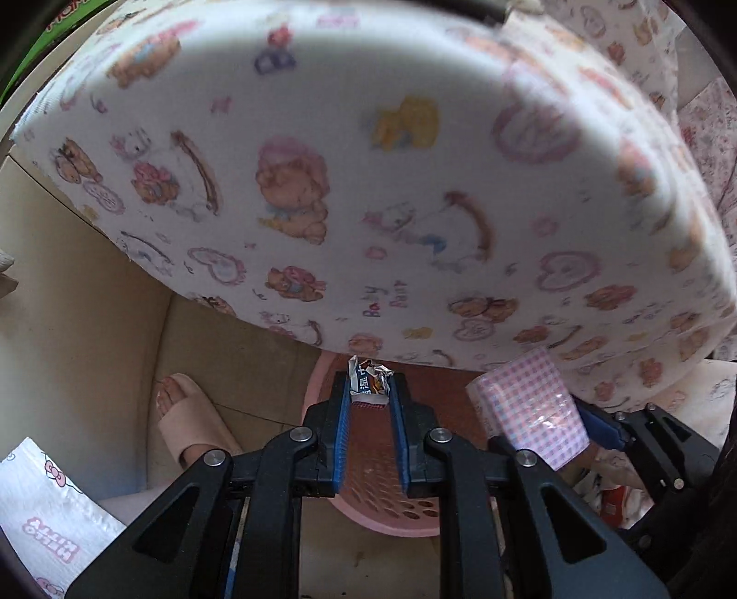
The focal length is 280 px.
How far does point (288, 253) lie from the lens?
11.6cm

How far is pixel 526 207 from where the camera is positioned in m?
0.07

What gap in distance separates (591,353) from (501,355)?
0.08 meters

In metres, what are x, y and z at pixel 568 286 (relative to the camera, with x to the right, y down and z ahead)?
(0.089, -0.009, 0.102)

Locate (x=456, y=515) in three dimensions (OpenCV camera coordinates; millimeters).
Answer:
(20, 46, 48)

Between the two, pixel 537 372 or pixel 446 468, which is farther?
pixel 537 372

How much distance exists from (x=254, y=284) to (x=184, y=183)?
0.245 ft

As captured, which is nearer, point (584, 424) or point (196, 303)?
point (584, 424)

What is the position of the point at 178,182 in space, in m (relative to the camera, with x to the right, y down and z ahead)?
(-0.067, -0.044, 0.077)

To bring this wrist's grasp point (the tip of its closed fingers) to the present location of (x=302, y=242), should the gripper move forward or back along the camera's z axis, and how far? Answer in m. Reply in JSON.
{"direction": "back", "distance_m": 0.024}

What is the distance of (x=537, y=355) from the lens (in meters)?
0.14

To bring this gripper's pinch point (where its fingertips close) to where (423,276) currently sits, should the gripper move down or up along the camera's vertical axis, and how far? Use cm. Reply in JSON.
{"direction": "up", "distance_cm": 4.8}

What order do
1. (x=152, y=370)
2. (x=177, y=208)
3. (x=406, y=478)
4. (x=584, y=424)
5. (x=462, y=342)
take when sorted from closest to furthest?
(x=406, y=478) < (x=177, y=208) < (x=584, y=424) < (x=462, y=342) < (x=152, y=370)

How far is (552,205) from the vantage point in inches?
2.60

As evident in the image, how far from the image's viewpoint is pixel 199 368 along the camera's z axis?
0.40m

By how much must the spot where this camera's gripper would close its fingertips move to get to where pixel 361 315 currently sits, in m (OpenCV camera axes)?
(-0.002, -0.030, 0.029)

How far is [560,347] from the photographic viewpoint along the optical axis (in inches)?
6.64

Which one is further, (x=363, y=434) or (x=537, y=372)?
(x=363, y=434)

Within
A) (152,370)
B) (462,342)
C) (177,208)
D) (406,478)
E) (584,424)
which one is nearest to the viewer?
(406,478)

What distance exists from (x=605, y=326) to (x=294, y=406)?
0.41m

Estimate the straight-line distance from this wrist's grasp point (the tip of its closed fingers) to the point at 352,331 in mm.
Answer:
52

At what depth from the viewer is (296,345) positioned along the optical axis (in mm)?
432

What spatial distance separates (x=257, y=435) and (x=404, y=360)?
31.6 centimetres

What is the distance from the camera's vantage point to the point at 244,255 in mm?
121

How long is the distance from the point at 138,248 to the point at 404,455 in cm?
17.1

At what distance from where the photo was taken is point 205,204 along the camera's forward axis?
0.09 m

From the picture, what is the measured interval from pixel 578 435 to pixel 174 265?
25.2cm
